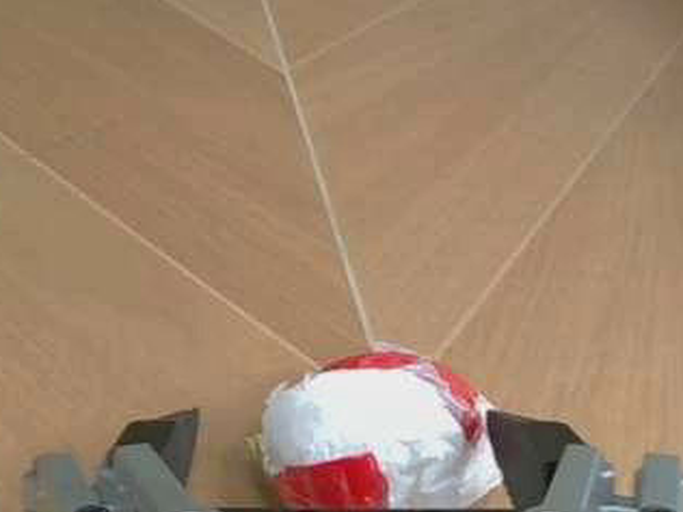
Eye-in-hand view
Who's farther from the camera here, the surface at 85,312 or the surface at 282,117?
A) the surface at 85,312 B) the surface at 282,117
B
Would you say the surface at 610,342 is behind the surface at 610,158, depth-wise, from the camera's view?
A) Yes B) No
B
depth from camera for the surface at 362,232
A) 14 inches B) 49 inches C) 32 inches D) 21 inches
A
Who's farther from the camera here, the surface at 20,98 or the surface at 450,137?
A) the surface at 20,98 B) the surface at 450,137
B
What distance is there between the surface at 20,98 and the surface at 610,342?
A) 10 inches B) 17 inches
A
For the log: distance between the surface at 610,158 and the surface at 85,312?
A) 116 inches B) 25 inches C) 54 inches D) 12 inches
D
